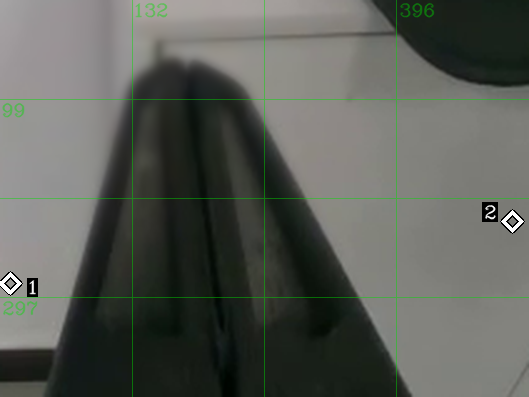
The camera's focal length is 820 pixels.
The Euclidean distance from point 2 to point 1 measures 44.4 cm.
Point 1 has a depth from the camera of 66.1 cm.
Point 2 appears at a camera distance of 34.6 cm.
